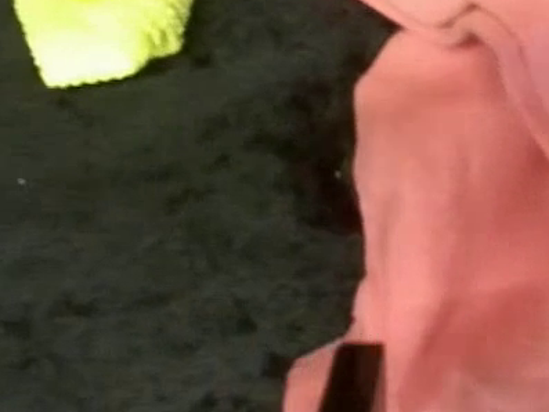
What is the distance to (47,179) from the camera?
23.7cm

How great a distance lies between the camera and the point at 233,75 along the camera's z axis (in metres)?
0.221

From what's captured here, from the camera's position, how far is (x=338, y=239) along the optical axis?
22.3 centimetres

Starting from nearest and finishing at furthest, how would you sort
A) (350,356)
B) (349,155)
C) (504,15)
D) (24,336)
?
1. (350,356)
2. (504,15)
3. (349,155)
4. (24,336)

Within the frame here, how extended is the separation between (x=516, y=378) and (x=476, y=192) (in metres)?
0.035

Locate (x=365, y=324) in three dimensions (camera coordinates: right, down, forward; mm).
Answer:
(19, 24, 205)

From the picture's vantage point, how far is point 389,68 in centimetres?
19.1

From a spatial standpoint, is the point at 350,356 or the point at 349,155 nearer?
the point at 350,356

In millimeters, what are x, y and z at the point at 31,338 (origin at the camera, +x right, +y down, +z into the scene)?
(-54, 30, 246)

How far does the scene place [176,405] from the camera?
242 millimetres

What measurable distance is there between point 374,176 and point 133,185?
6.1 cm

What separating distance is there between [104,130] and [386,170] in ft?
0.225

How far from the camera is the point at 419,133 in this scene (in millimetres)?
189

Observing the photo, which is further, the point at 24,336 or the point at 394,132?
the point at 24,336

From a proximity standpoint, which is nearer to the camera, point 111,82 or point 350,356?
point 350,356

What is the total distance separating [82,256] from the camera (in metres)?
0.239

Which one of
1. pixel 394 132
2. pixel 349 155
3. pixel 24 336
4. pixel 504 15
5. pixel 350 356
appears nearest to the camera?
pixel 350 356

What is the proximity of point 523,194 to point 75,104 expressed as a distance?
0.336 ft

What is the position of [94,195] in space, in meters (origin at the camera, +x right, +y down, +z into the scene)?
(-0.038, -0.002, 0.235)

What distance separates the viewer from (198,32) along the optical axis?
0.220 metres

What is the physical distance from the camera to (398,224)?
0.195 m

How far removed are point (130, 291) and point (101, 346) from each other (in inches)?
0.61
